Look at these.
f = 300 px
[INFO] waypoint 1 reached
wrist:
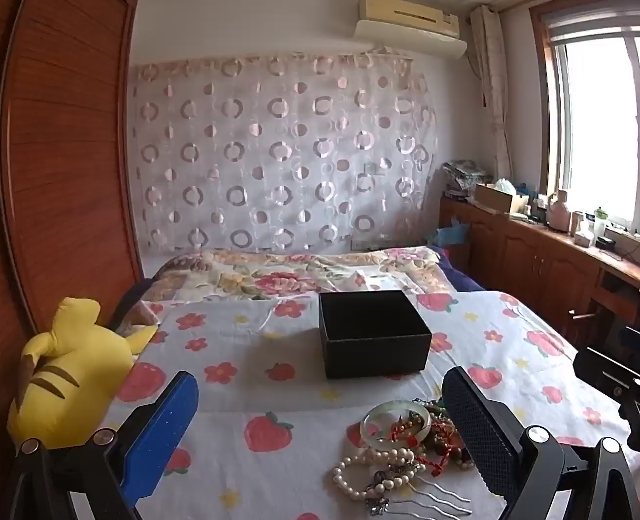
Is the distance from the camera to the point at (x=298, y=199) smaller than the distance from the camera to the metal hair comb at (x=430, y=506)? No
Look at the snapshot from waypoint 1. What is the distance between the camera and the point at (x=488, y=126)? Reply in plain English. The point at (x=488, y=126) lies at roughly 1.95 meters from the camera.
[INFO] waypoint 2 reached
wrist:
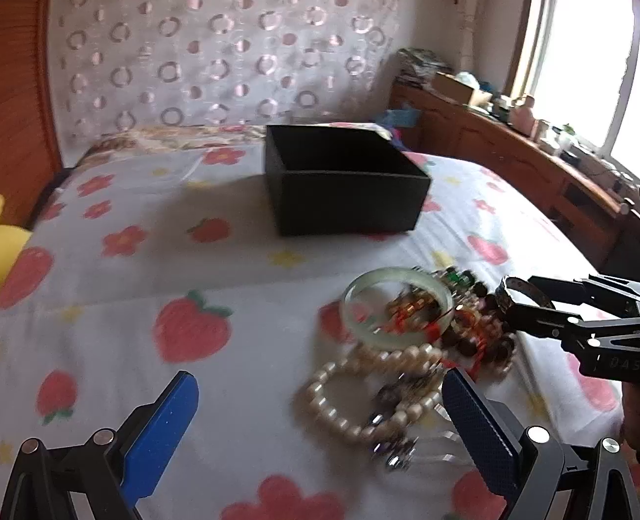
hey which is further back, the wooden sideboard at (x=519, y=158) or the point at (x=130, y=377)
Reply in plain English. Of the wooden sideboard at (x=519, y=158) and the point at (x=130, y=377), the more remote from the camera is the wooden sideboard at (x=519, y=158).
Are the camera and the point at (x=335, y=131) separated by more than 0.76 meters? No
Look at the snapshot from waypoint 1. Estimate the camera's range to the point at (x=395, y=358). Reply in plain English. Measured from the camera, the point at (x=395, y=358) is 0.34 meters away.
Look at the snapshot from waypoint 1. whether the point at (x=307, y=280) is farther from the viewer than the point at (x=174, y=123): No
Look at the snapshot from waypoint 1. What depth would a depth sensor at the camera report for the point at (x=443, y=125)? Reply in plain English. The camera is separated from the point at (x=443, y=125) by 2.12 meters.
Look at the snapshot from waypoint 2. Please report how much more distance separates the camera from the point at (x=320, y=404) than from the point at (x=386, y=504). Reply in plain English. Along the viewing axis, the point at (x=320, y=404) lies beyond the point at (x=386, y=504) by 0.03 meters.
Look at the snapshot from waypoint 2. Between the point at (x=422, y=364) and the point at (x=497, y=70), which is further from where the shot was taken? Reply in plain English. Seen from the camera, of the point at (x=497, y=70) and the point at (x=422, y=364) the further one is the point at (x=497, y=70).
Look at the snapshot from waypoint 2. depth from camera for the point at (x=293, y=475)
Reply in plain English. As far as I can tell, the point at (x=293, y=475) is 0.11 meters from the camera.
